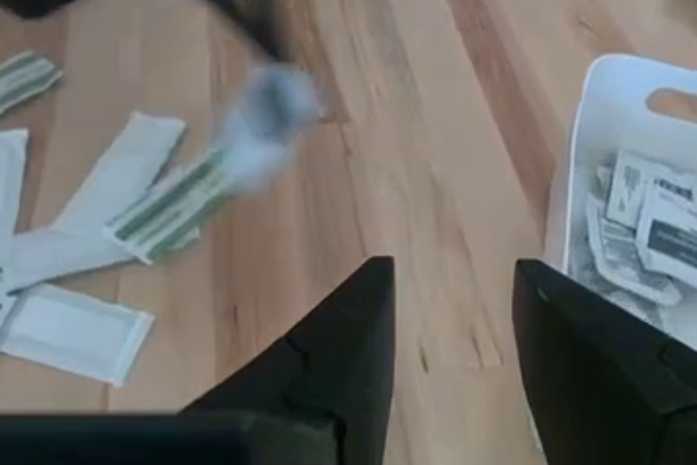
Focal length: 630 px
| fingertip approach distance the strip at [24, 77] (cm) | 26.9 |
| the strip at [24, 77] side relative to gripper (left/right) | left |
